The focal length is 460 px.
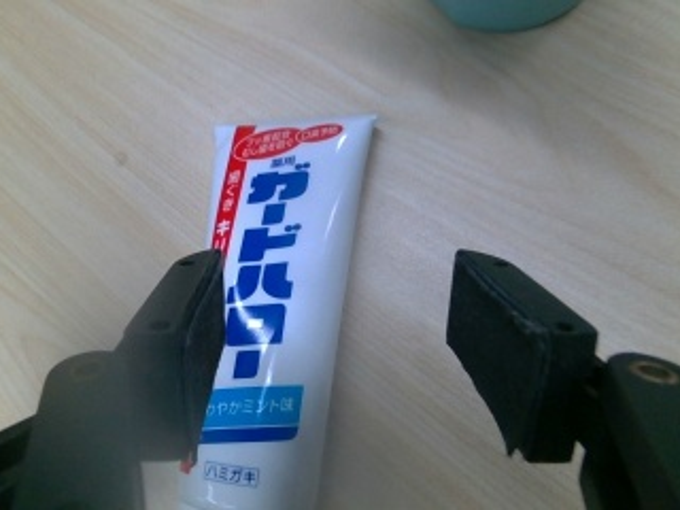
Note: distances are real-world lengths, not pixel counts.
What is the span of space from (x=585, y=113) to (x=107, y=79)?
7.53 inches

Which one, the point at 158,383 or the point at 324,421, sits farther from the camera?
the point at 324,421

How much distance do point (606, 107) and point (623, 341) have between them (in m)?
0.078

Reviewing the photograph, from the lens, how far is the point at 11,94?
20.0 centimetres

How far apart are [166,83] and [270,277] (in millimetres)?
102

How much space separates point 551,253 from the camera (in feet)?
0.519

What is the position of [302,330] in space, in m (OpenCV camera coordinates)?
(-0.012, 0.024, 0.149)

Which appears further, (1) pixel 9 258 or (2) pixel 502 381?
(1) pixel 9 258

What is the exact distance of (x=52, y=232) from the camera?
0.587ft

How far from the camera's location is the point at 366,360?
15.8 centimetres

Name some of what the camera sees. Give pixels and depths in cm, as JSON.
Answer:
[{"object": "tube", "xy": [290, 287], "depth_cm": 15.2}]

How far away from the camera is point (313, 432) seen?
14.5cm

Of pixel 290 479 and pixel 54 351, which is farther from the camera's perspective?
pixel 54 351

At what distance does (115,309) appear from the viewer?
16.9cm

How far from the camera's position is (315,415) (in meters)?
0.146

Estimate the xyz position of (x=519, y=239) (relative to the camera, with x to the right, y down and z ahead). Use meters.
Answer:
(0.059, -0.005, 0.160)

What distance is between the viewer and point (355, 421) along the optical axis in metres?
0.154
